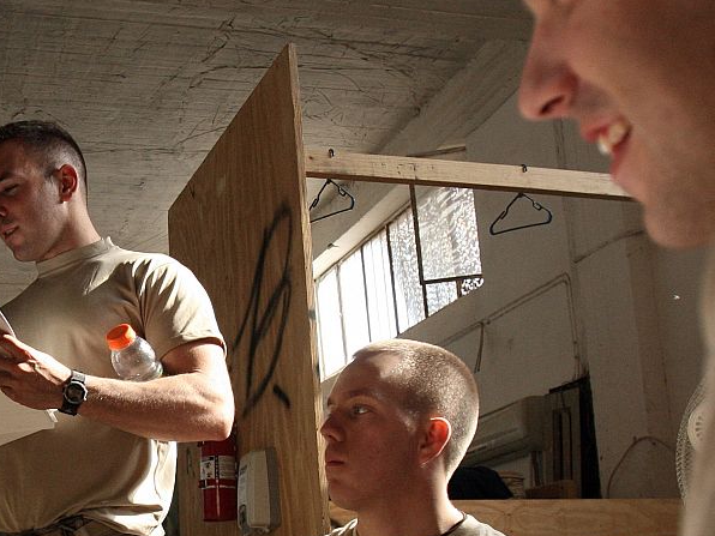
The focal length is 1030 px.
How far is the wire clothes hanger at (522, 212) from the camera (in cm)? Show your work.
Endpoints: (488, 229), (553, 215)
True span ≈ 38.0 cm
Span in the image = √((553 - 488)² + (229 - 215)²) = 66 px
Distance = focal length · true span / span in the image = 1030 · 38.0 / 66 = 593.0 cm
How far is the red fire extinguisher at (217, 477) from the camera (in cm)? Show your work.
Endpoints: (217, 441), (217, 522)
True span ≈ 30.4 cm
Span in the image = 522 - 441 = 81 px
Distance = focal length · true span / span in the image = 1030 · 30.4 / 81 = 386.6 cm
